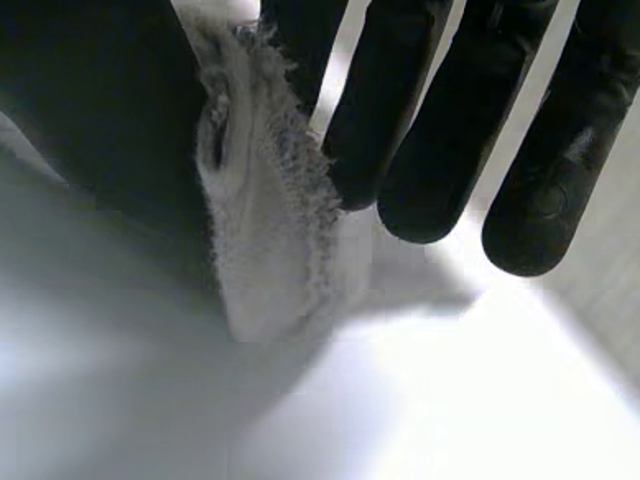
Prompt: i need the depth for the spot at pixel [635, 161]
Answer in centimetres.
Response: Approx. 53.8 cm

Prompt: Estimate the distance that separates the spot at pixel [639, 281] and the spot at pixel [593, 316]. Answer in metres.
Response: Approx. 0.049 m

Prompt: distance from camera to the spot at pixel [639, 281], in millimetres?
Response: Approx. 544 mm

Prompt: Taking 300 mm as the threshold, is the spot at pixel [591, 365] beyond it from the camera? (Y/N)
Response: Y

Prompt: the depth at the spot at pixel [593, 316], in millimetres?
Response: Approx. 566 mm

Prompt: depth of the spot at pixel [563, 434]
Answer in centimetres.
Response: Approx. 45.9 cm

